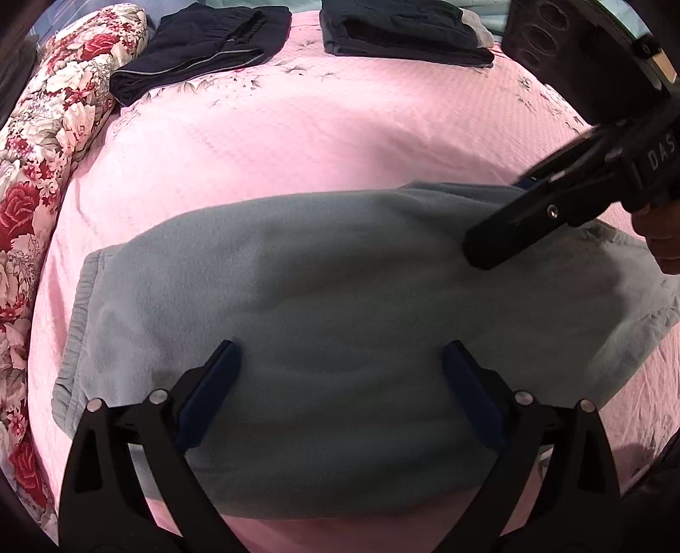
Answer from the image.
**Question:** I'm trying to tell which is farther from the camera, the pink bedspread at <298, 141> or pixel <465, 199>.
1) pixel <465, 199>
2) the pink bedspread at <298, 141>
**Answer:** 2

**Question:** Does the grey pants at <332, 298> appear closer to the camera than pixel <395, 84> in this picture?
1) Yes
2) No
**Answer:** 1

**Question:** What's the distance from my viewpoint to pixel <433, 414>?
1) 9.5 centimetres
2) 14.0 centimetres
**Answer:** 1

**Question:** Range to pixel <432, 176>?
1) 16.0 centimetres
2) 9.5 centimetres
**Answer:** 1

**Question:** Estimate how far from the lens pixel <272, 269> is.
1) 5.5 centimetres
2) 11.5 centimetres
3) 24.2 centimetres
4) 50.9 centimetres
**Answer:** 2

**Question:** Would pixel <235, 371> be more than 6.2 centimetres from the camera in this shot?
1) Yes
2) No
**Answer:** 1

